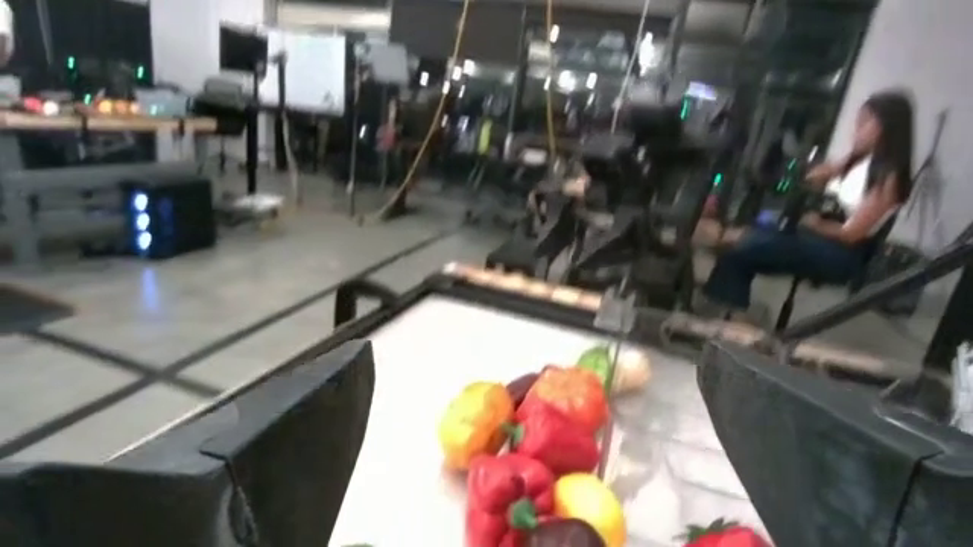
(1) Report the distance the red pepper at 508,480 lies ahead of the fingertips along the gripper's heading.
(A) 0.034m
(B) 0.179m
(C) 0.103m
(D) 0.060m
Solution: B
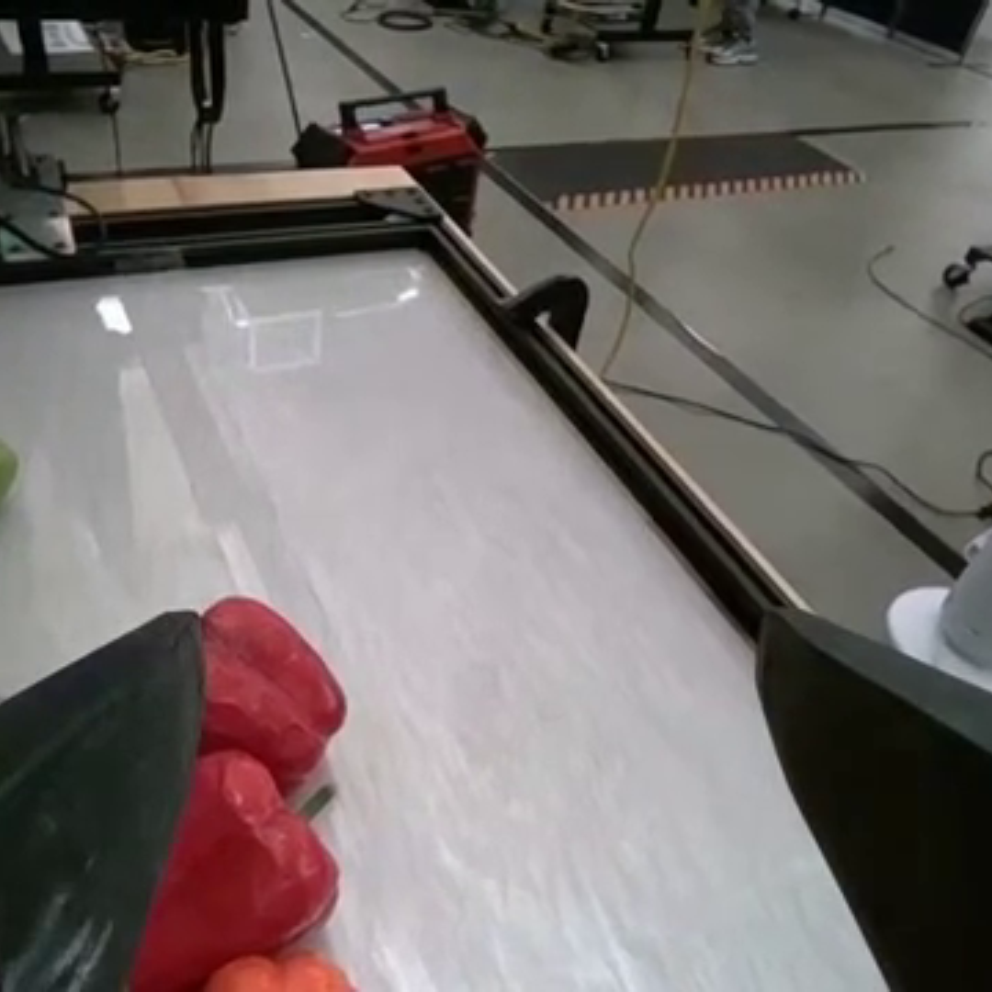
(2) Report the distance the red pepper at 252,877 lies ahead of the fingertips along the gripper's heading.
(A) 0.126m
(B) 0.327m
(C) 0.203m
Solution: A
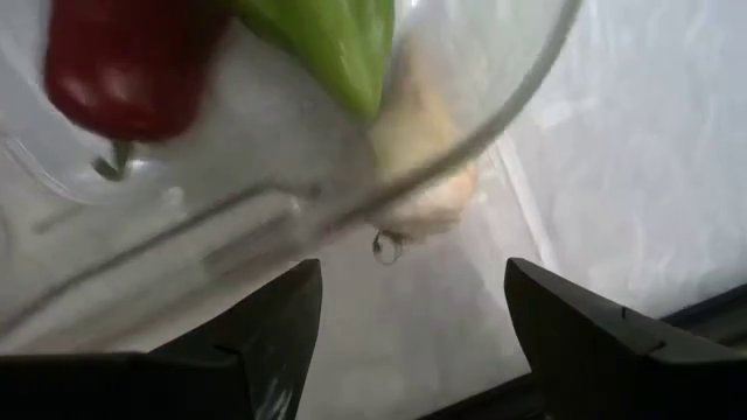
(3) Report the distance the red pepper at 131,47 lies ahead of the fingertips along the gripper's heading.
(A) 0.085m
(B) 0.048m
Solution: B
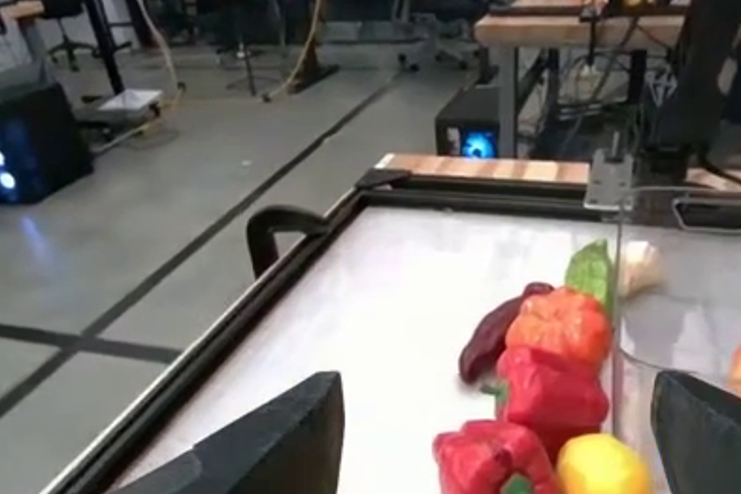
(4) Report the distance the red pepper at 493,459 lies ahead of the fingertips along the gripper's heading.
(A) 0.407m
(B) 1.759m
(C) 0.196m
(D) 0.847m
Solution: C
